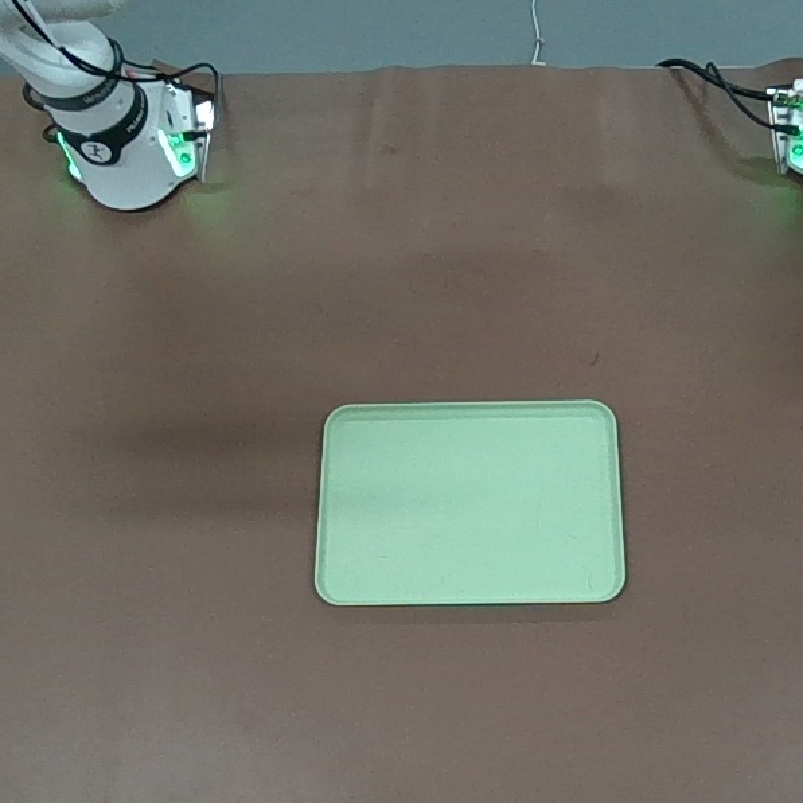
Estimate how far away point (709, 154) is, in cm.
132.2
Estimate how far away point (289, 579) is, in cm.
110.7
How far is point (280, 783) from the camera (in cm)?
101.9
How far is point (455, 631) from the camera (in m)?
1.079
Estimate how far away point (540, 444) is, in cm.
115.5
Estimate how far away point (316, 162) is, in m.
1.328
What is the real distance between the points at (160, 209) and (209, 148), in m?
0.126
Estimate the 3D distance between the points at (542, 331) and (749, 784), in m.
0.631
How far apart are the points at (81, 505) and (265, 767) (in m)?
0.421
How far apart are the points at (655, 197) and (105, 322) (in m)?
0.807
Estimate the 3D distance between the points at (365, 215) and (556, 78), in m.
0.375
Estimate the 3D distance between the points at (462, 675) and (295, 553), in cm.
26.2
